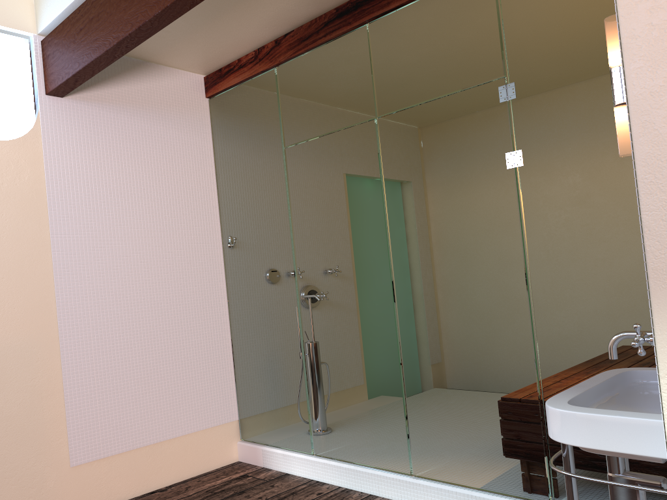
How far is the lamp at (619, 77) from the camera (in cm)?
135.1
